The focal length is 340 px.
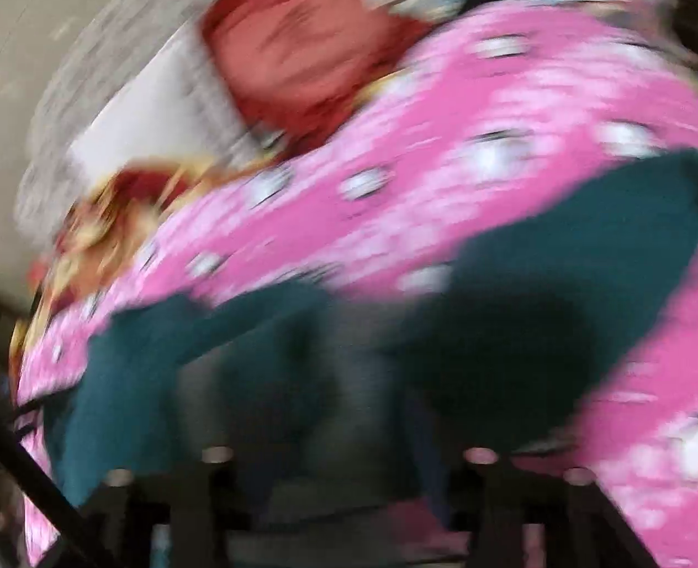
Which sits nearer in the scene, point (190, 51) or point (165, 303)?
point (165, 303)

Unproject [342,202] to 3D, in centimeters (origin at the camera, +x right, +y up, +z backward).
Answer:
(-0.7, 7.9, -32.5)

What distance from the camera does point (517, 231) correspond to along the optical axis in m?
0.186

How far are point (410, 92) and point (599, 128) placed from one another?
7.21 inches

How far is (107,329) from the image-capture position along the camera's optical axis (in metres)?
0.260

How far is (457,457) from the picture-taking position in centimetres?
7.6

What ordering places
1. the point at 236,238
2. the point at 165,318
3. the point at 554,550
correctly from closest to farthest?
the point at 554,550, the point at 165,318, the point at 236,238

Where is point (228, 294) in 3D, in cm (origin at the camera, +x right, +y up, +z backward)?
(-11.7, -0.9, -31.6)

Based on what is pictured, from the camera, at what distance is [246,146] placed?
58.6cm

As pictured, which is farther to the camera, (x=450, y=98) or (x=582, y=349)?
(x=450, y=98)

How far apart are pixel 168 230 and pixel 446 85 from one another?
340 mm

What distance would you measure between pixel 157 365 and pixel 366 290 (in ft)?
0.556

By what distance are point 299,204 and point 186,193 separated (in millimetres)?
171

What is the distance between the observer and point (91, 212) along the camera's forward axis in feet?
1.765

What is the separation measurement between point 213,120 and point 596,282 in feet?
2.072

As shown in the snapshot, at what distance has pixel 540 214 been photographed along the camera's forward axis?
0.185 meters

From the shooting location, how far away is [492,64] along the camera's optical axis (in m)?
0.226

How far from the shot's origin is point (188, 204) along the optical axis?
1.195ft

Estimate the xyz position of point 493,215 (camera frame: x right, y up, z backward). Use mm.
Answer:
(103, 49, -224)

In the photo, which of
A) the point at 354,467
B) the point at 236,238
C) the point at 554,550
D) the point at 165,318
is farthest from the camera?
the point at 236,238

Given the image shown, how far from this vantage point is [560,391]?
0.136 meters

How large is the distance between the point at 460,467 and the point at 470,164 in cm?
23.1
